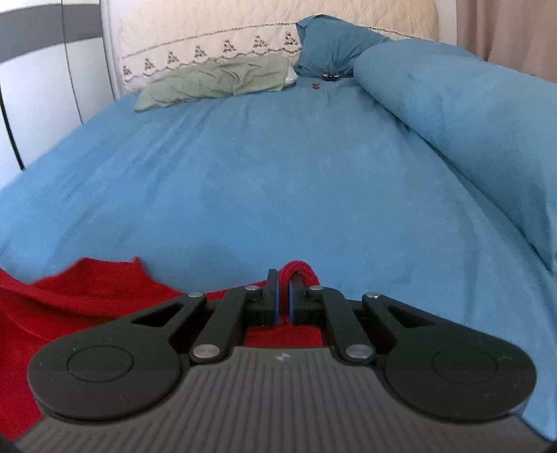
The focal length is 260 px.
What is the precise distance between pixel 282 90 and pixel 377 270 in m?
0.792

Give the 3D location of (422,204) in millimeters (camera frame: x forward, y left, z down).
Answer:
(283, -167, -23)

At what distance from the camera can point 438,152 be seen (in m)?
0.392

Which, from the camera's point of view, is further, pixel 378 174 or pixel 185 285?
pixel 378 174

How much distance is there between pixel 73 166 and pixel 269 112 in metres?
0.489

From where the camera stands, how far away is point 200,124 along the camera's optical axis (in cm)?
54.4

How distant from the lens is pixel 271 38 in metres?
1.113

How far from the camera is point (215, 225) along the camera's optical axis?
27.7 cm

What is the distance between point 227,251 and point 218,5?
1.410 m

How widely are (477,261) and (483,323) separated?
0.072 metres

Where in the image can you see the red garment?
(87, 299)

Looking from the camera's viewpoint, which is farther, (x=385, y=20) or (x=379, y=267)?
(x=385, y=20)

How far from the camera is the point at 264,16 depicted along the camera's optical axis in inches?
41.10

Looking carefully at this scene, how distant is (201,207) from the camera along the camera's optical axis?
0.302m

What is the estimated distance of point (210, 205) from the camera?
30.5 centimetres

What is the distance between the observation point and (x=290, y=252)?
0.243 m

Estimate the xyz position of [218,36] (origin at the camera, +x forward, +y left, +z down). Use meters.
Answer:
(1.075, 0.344, -0.976)

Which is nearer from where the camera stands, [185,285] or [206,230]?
[185,285]
